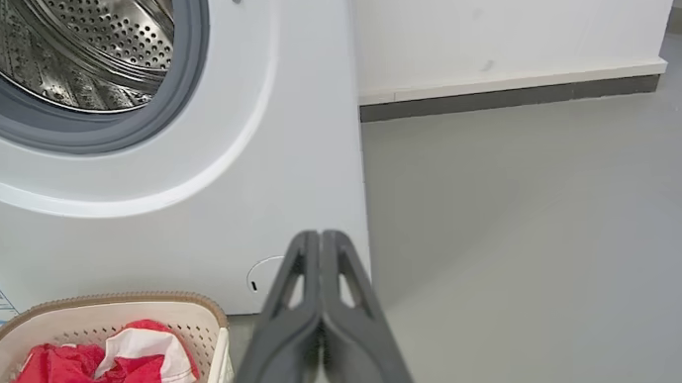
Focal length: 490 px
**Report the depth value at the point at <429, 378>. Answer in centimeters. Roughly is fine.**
63

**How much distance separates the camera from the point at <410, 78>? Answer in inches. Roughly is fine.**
44

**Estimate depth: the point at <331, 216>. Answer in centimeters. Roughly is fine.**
59

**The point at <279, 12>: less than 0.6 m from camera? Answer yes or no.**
Yes

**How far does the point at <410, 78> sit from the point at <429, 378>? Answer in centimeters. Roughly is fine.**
70

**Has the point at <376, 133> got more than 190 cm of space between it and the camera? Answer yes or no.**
No

